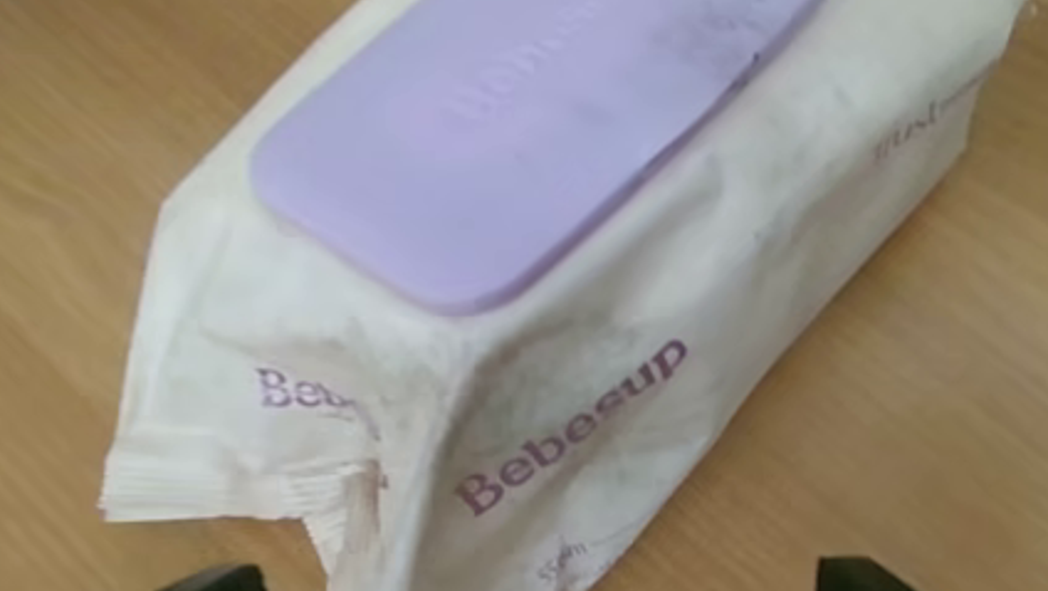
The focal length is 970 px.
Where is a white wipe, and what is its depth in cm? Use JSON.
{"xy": [470, 461], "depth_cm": 16.8}
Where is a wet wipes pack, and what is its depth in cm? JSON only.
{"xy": [480, 275], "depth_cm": 15.6}
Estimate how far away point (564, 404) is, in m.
0.173
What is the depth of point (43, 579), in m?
0.224
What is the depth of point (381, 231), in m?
0.162
